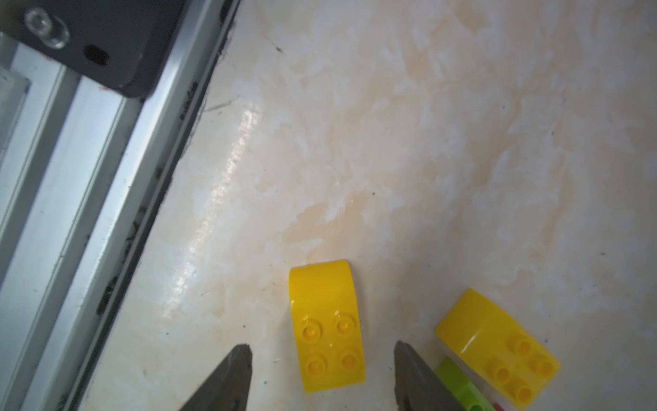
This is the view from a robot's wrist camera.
| the lime brick at pixel (459, 384) or the yellow lego brick at pixel (327, 327) closer to end-of-arm tool | yellow lego brick |
